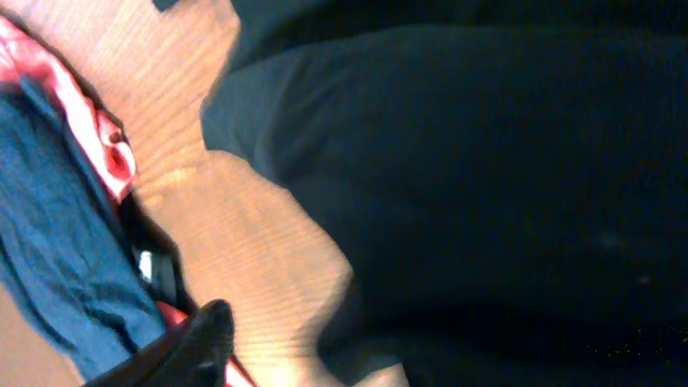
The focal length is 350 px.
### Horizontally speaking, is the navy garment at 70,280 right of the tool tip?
Nope.

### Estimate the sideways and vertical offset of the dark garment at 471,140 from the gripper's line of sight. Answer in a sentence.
Move 0.063 m right and 0.020 m up.

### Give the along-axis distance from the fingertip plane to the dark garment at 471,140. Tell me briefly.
0.098 m.

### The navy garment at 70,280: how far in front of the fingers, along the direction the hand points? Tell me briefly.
Roughly 0.174 m ahead of the tips.

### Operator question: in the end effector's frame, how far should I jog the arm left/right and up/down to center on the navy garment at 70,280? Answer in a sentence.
Move the gripper 0.249 m left and 0.135 m down.

